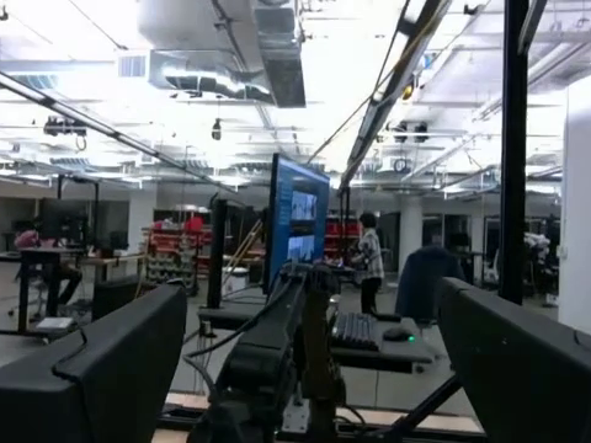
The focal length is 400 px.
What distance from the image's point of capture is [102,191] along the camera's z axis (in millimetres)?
5537

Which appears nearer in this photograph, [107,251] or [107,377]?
[107,377]

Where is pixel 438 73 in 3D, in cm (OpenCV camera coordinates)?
(142.9, -148.3, 405.3)

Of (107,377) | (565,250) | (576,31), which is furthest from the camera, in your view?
(565,250)

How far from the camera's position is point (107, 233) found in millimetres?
5439

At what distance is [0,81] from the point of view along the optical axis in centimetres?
394.0

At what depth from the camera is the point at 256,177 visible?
18.456 ft

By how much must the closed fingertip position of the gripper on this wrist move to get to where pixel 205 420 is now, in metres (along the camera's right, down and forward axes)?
(-0.089, 0.163, 0.251)

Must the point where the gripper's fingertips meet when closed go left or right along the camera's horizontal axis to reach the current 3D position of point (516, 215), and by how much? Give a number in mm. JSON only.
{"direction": "right", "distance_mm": 424}

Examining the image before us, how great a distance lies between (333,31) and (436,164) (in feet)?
8.694

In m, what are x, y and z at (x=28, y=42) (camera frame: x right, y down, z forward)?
(-2.620, -1.760, 3.786)

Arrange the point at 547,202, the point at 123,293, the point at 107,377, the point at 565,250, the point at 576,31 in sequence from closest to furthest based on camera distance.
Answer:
the point at 107,377 → the point at 576,31 → the point at 565,250 → the point at 123,293 → the point at 547,202

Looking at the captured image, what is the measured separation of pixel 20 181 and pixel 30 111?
108.9 centimetres

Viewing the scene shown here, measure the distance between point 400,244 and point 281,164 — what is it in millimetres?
4442

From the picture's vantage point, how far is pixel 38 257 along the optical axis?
3942mm

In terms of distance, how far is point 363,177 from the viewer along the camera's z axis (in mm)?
5477

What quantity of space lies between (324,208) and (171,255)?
13.106ft

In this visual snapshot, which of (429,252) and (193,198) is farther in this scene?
(193,198)

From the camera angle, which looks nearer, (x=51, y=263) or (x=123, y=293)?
(x=51, y=263)

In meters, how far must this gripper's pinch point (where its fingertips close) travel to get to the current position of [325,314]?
0.611

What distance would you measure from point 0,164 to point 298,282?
21.670 ft

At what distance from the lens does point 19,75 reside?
3.939 m

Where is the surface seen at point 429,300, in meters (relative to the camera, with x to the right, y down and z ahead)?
(1.147, 0.686, 3.479)

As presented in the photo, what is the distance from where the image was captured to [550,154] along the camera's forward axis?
4987mm

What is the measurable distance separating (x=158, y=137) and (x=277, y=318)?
5.492 metres

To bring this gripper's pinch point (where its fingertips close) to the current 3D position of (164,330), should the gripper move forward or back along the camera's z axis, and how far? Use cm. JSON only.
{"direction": "back", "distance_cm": 2.1}

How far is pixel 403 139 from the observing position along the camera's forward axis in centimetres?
549.2
